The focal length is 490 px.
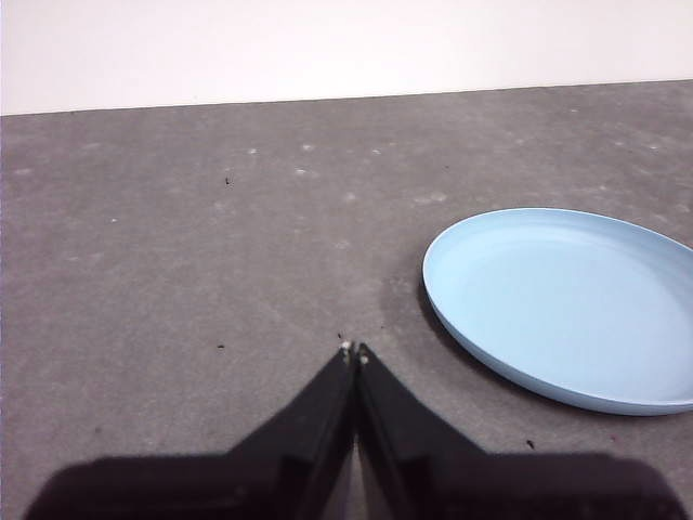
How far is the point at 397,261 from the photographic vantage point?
1.265 feet

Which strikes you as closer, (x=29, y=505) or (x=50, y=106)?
(x=29, y=505)

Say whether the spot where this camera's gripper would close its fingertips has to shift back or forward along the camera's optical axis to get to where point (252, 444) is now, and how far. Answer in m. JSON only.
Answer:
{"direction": "back", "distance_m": 0.051}

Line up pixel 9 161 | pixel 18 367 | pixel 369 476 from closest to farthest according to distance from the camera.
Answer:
pixel 369 476 < pixel 18 367 < pixel 9 161

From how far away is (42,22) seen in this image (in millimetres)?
641

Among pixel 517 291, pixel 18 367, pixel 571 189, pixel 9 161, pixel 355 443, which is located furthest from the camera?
pixel 9 161

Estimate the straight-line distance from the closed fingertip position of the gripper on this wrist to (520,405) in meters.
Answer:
0.171

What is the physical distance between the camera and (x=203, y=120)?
67.5 centimetres

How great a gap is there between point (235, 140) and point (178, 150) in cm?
7.0

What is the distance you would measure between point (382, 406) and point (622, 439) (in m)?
0.214

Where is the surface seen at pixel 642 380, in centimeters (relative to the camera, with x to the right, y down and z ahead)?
(16.1, 6.7, 27.7)

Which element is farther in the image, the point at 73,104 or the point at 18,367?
the point at 73,104

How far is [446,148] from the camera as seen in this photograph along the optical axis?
1.951 ft

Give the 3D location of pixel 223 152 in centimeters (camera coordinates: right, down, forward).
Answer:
(-15.4, -12.8, 57.7)

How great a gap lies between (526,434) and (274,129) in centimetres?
51.2

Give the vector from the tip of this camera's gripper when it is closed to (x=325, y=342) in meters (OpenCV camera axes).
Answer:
(-0.018, 0.024, 0.174)

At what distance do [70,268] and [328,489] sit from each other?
1.157 ft

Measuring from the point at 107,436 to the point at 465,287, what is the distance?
23.5 centimetres

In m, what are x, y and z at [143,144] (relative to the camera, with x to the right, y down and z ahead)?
(-0.255, -0.141, 0.596)

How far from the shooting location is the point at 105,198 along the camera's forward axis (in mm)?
471

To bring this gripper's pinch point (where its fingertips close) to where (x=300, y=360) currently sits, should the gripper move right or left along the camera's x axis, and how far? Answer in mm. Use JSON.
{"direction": "left", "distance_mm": 33}

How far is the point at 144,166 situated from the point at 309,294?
303 mm

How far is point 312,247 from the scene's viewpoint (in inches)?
15.79

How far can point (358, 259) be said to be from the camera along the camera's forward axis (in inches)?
15.27

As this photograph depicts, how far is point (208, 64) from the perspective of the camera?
0.712m

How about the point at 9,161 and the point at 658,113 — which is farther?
the point at 658,113

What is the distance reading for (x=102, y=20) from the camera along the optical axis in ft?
2.151
